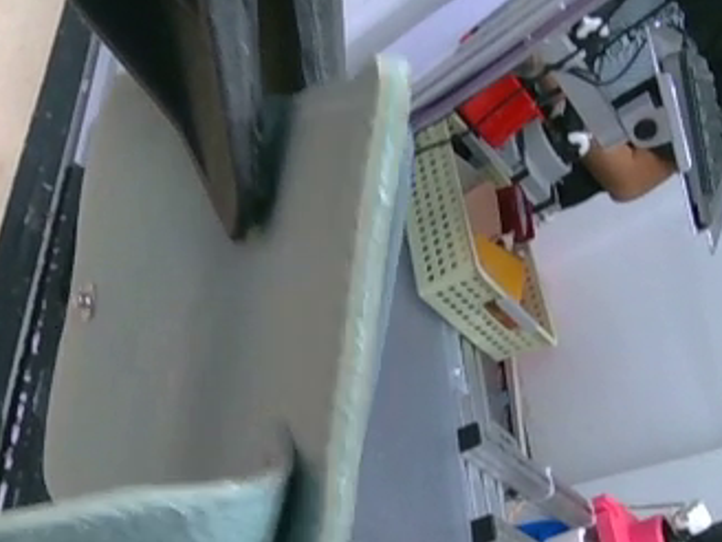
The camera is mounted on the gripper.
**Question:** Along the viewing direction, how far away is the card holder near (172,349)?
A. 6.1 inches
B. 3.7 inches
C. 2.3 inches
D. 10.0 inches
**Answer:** A

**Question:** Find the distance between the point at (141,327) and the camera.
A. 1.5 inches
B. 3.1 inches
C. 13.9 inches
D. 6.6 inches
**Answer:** D

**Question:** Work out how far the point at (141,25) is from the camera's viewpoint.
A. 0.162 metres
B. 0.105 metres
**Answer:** A

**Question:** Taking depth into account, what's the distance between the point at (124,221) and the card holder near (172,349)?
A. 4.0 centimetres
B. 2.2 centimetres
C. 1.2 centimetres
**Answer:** A

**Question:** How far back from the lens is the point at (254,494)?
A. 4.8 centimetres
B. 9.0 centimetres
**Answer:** B

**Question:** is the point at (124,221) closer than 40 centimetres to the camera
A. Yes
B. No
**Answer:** A

